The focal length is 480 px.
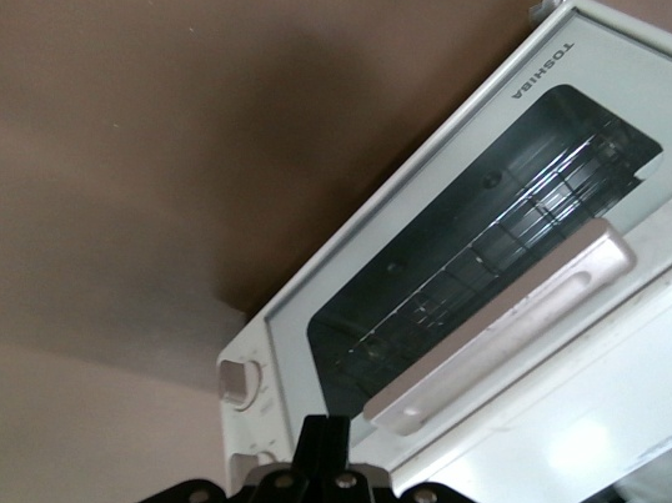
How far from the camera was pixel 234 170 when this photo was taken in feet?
1.081

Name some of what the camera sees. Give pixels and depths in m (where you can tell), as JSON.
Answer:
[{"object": "oven door", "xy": [482, 249]}, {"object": "knob", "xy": [244, 382], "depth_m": 0.349}]

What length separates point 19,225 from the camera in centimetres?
31.3

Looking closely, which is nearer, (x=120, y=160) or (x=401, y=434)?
(x=401, y=434)

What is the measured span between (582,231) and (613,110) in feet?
0.296

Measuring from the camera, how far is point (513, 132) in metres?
0.275

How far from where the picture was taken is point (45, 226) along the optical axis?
31.8 cm

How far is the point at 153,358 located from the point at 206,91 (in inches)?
9.65

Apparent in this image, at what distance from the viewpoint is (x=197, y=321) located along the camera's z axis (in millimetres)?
410

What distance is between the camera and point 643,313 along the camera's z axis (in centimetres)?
18.3

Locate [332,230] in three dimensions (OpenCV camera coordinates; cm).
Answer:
(-0.2, -1.7, 38.7)

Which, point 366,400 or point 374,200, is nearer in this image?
point 366,400

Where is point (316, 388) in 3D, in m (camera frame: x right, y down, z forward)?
(-0.012, 0.086, 0.297)

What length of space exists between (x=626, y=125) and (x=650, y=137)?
16mm

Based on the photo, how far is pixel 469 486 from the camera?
251 millimetres

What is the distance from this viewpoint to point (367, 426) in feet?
0.838

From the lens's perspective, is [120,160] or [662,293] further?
[120,160]

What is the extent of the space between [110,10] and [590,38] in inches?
10.05
